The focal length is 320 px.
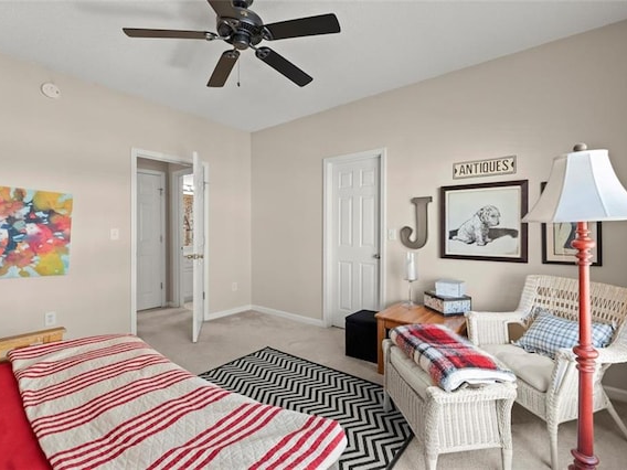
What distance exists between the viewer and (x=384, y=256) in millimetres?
3467

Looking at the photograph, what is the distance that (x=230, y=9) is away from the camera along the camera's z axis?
5.62ft

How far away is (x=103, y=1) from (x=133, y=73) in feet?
3.37

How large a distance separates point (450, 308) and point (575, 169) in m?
1.75

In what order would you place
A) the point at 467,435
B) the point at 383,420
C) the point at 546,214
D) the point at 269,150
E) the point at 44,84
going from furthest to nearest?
the point at 269,150 > the point at 44,84 > the point at 383,420 > the point at 467,435 > the point at 546,214

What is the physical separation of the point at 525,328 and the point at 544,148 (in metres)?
1.43

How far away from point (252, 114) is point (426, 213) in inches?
98.0

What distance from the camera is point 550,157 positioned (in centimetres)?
253

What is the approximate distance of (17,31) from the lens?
249 centimetres

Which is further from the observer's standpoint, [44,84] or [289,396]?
[44,84]

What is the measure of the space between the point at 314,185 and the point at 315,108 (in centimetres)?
93

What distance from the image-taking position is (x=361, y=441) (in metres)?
1.83

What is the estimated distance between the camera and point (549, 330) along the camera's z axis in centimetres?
200

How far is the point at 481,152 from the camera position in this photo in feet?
9.35

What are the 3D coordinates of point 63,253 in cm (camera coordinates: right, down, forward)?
(-238, 17, 312)

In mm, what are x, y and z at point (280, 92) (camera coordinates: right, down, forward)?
(-345, -1532, 3461)

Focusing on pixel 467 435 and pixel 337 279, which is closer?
pixel 467 435

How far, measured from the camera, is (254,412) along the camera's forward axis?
3.65 ft

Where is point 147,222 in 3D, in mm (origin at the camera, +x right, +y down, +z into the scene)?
(-2605, -200, 5124)

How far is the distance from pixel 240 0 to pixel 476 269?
8.86 ft

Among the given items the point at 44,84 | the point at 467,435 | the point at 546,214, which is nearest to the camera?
the point at 546,214

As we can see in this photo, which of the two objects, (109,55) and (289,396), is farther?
(109,55)

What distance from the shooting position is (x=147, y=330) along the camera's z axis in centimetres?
396
